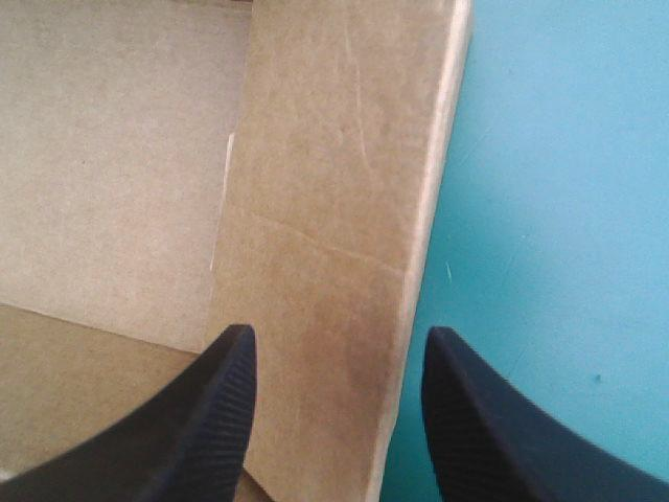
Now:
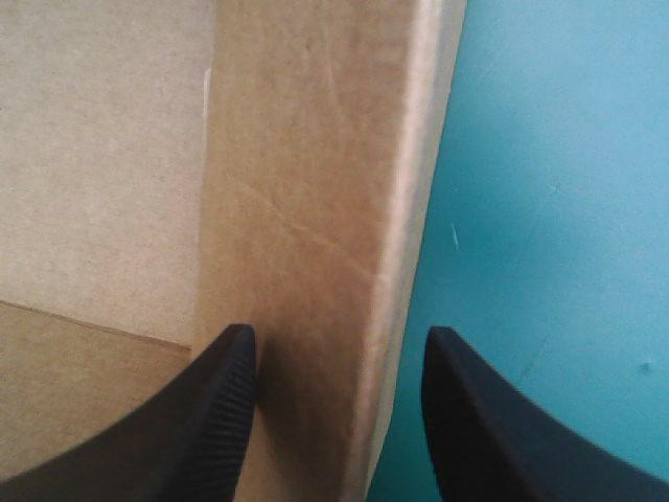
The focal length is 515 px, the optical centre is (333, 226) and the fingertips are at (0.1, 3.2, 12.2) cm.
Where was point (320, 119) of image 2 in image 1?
[354, 177]
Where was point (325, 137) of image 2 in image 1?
[359, 188]
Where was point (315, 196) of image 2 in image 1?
[348, 226]
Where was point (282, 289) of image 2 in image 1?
[317, 292]
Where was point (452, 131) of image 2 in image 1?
[446, 191]
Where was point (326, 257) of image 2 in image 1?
[361, 266]
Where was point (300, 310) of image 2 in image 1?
[337, 304]
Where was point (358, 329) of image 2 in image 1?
[392, 307]
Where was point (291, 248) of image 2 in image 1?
[325, 263]
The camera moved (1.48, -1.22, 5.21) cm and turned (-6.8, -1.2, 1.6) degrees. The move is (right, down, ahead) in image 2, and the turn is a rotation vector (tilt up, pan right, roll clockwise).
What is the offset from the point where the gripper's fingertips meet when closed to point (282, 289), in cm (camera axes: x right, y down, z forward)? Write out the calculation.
Same point in image 1: (317, 292)
Lens distortion: small
With the camera's turn undone = (317, 292) rotated by (6.8, 1.2, -1.6) degrees = (329, 231)
Disparity in y = 231 - 289 = -58 px
Pixels from centre = 231 - 226 = 5 px
Depth = (focal length × move down - pixels from centre × move ahead) / disparity = (515 × (-1.22) - 5 × 5.21) / (-58) = (-628.3 - 26.05) / (-58) = -654.35 / (-58) = 11.3 cm
Right of the camera = (x - centre x) × depth / focal length = (282 - 333) × 11.3 / 515 = -1.1 cm
Down from the camera = (y - centre y) × depth / focal length = (289 - 226) × 11.3 / 515 = 1.4 cm
From the fingertips = (right, down, depth) - fingertips = (-1.1, 1.4, 11.3) - (0.1, 3.2, 12.2) = (-1.2, -1.8, -0.9) cm
Between the fingers? no
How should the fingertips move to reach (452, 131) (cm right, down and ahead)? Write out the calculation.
Same point in image 1: (446, 191)
Lens distortion: small
With the camera's turn undone = (446, 191) rotated by (6.8, 1.2, -1.6) degrees = (457, 125)
Disparity in y = 125 - 131 = -6 px, too small to triangulate
Depth by eye ≈ 17.8 cm
Right of the camera = (x - centre x) × depth / focal length = (452 - 333) × 17.8 / 515 = 4.1 cm
Down from the camera = (y - centre y) × depth / focal length = (131 - 226) × 17.8 / 515 = -3.3 cm
From the fingertips = (right, down, depth) - fingertips = (4.1, -3.3, 17.8) - (0.1, 3.2, 12.2) = (4.0, -6.5, 5.6) cm
Between the fingers? no
